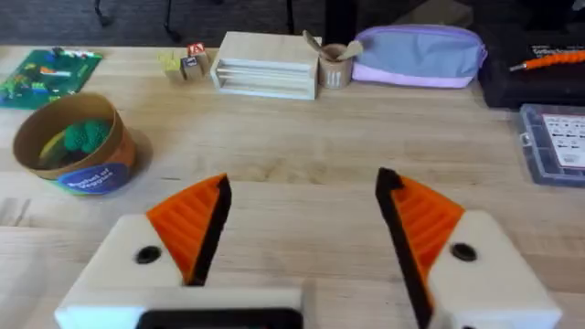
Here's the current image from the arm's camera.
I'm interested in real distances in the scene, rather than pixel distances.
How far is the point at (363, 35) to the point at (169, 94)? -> It's about 379 millimetres.
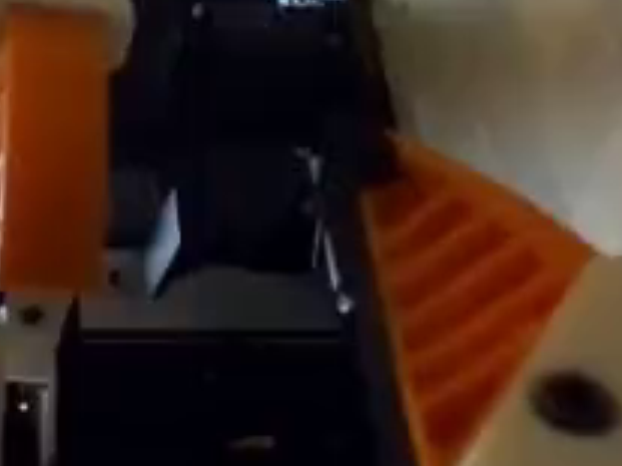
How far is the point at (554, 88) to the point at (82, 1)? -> It's about 185 millimetres.
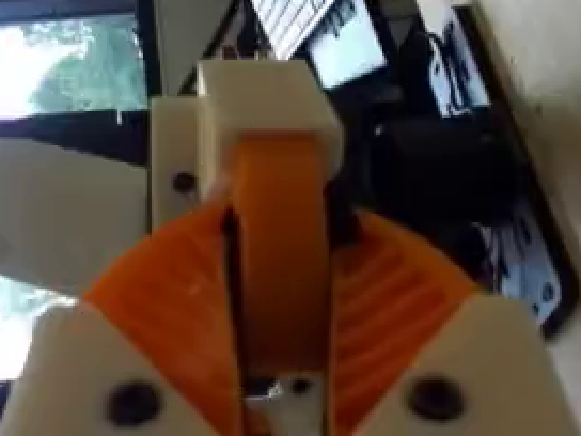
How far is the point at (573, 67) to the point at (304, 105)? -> It's about 238 millimetres.
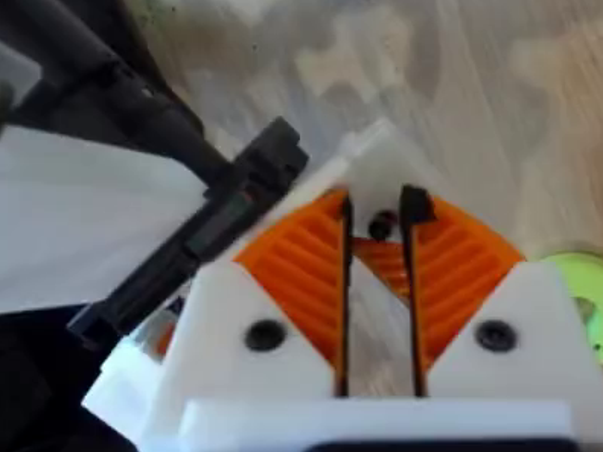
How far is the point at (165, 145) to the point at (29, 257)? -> It's about 68 millimetres.
